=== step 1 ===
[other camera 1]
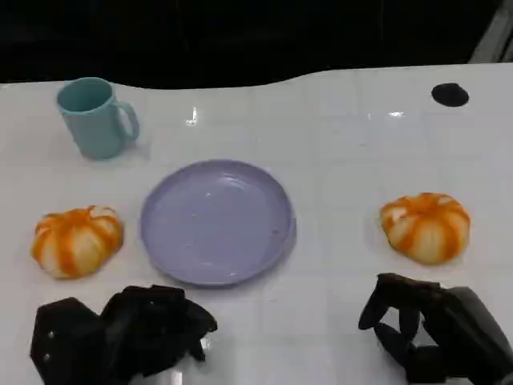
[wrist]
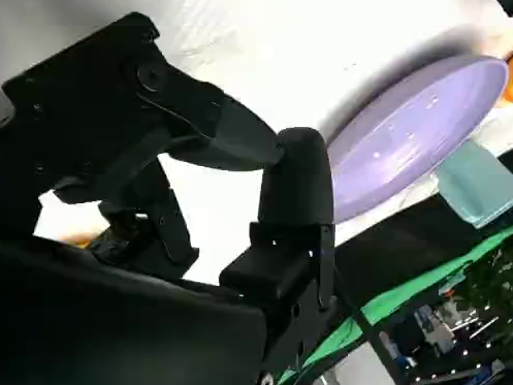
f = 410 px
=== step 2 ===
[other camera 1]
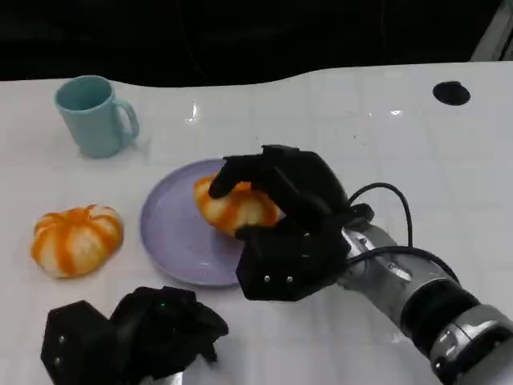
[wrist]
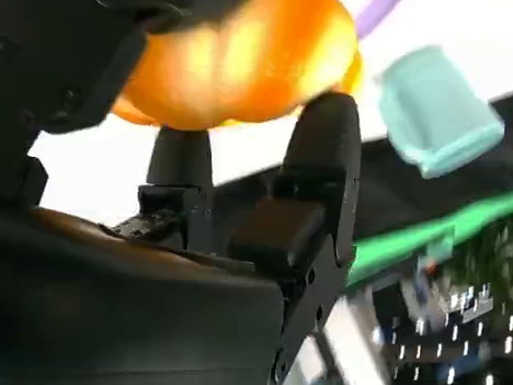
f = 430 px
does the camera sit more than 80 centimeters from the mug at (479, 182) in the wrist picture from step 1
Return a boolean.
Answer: false
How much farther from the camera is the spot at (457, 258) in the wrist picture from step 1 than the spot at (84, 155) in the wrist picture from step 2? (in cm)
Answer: 62.5
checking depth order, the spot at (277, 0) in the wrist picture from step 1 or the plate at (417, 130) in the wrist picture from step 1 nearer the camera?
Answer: spot at (277, 0) in the wrist picture from step 1
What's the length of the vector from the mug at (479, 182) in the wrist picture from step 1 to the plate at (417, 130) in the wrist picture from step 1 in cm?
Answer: 17.4
